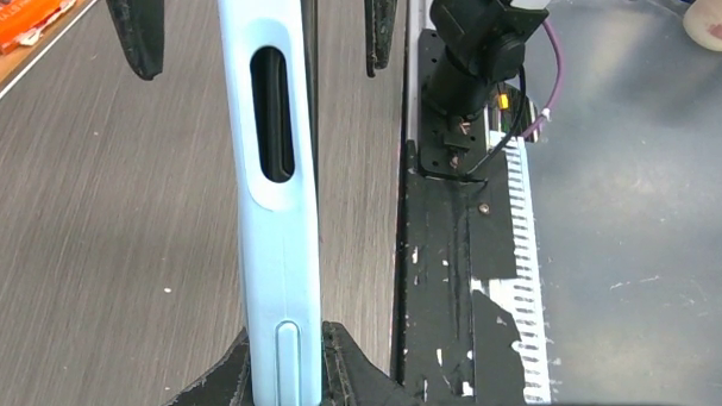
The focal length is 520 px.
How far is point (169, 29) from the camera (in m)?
0.545
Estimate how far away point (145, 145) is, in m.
0.479
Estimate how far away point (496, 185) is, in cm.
51.3
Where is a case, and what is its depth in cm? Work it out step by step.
Pixel: (284, 278)
Edge pixels: (240, 265), (317, 261)
Size in pixels = √((317 − 240)² + (265 − 261)²) = 77 px
Actual size ≈ 1.2 cm
Distance = focal length × actual size ÷ size in pixels = 520 × 1.2 ÷ 77 = 8.1 cm
